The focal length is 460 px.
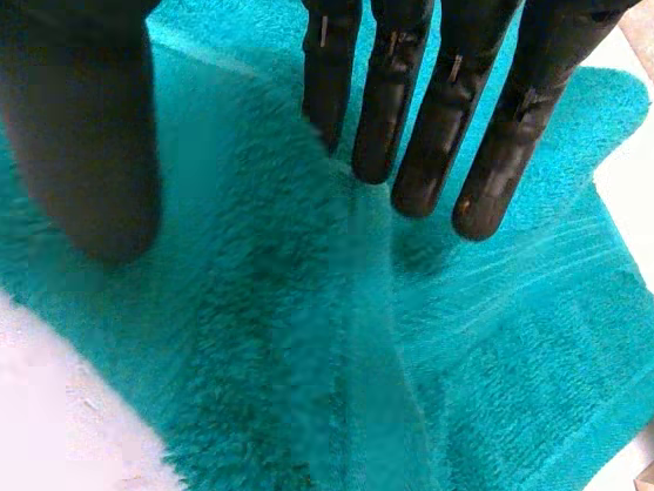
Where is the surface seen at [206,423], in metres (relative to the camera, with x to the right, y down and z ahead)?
(-0.028, 0.041, 0.104)

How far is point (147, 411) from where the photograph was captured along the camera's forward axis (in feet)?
0.344

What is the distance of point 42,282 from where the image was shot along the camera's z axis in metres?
0.102

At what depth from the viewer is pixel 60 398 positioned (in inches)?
3.82

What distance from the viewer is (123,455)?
0.099m

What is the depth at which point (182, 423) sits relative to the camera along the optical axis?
10.4 centimetres

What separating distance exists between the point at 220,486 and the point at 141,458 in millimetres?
19

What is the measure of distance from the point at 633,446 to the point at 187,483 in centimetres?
20.0

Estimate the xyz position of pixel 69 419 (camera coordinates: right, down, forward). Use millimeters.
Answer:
(-54, 37, 96)

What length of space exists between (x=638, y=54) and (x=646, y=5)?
50mm

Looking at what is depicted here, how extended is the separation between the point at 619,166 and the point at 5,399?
37.9 centimetres

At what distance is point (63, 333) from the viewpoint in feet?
0.337

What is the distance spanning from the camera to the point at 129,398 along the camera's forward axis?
4.13 inches

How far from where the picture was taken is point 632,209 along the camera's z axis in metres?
0.314

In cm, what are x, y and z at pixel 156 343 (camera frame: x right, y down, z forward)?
(-3.9, 2.3, 10.6)

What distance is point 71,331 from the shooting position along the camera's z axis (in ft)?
0.340
